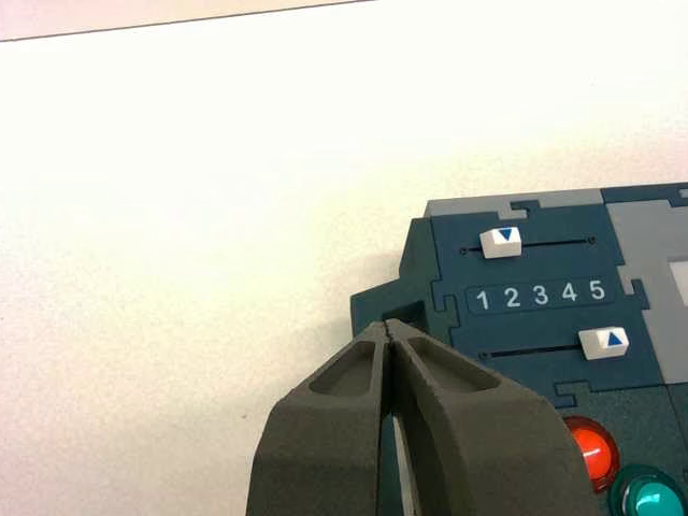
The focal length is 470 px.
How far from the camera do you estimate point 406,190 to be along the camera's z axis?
1.172 feet

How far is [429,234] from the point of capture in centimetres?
24.7

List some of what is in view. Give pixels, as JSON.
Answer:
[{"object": "red button", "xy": [588, 448]}]

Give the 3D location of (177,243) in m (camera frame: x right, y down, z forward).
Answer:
(-0.120, -0.011, 0.342)

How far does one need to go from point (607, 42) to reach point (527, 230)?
0.287 m

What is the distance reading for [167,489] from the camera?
0.277m

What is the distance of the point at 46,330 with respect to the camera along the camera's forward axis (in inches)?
12.51

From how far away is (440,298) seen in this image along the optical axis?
23.3 centimetres

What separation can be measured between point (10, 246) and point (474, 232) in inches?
12.90

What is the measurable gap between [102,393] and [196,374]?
60 mm

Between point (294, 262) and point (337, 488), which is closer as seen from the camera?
point (337, 488)

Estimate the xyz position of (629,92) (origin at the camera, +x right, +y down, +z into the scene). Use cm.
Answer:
(24.7, -14.3, 39.4)

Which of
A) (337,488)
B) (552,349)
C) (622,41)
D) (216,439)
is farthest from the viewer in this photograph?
(622,41)

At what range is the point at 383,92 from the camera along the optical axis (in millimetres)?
395

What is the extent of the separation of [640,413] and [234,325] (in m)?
0.238

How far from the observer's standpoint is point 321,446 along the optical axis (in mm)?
71

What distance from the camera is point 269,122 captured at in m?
0.385

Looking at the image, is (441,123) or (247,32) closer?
(441,123)
